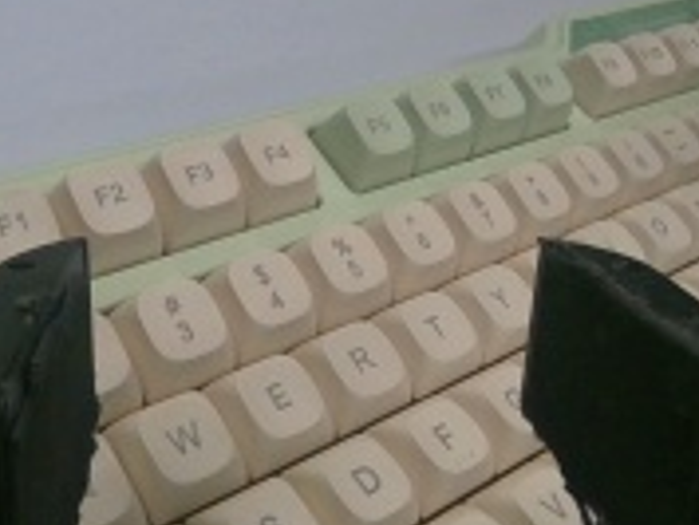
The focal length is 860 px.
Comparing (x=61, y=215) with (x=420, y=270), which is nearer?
(x=61, y=215)

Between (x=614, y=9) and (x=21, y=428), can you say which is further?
(x=614, y=9)

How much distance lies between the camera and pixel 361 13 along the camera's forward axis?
0.975 feet

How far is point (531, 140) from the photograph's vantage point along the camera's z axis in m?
0.224

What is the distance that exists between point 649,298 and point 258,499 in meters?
0.069

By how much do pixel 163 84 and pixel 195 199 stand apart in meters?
0.092

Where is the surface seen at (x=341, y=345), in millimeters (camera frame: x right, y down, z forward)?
(-2, 15, 155)

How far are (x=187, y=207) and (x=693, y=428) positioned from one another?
4.03 inches

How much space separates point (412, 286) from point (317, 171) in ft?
0.113

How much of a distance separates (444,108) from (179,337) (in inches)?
3.67

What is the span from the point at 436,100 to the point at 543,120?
0.112 feet

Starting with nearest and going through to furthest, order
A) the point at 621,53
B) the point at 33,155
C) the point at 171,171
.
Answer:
the point at 171,171, the point at 33,155, the point at 621,53

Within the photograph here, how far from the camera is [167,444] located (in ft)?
0.424

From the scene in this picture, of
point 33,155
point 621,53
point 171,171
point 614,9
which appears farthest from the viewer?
point 614,9

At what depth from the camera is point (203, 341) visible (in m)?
0.142

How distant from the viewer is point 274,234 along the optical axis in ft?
0.561

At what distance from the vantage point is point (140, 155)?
16.1cm

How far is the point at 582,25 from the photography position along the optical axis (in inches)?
10.63

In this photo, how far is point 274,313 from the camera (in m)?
0.151

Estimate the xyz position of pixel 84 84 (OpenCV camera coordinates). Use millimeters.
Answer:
(-72, -48, 227)

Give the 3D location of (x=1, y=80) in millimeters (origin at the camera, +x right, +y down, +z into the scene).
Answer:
(-91, -48, 217)

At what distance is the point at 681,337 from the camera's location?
79 millimetres
